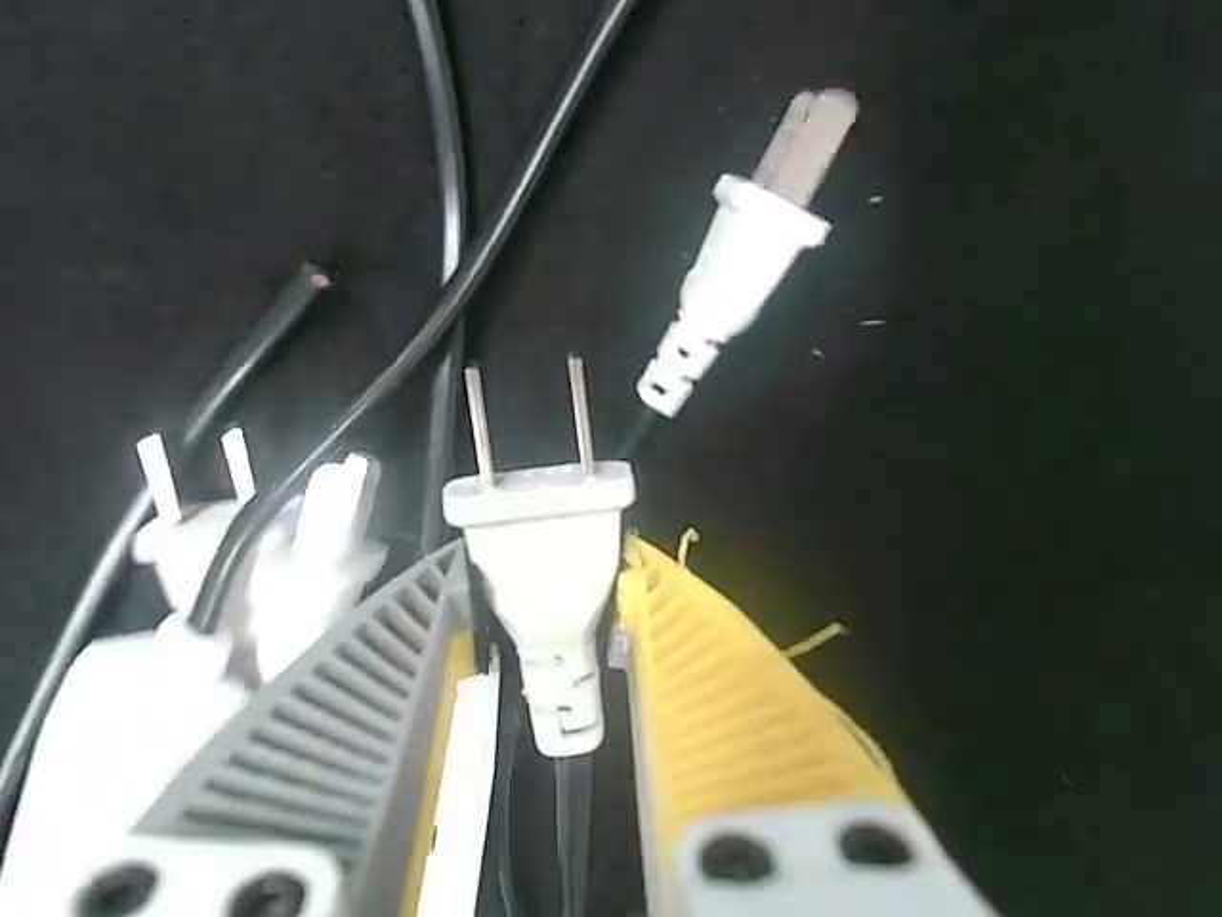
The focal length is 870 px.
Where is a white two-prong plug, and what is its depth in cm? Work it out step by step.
Pixel: (541, 526)
Opposite edges: (467, 544), (616, 564)
Span in pixels = sqrt((616 - 467)^2 + (564 - 544)^2) = 150 px
Physical span: about 2.1 cm
Distance from the camera = focal length * physical span / span in pixels = 870 * 2.1 / 150 = 12.2 cm
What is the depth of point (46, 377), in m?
0.138
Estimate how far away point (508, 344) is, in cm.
14.0
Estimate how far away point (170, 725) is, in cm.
12.7
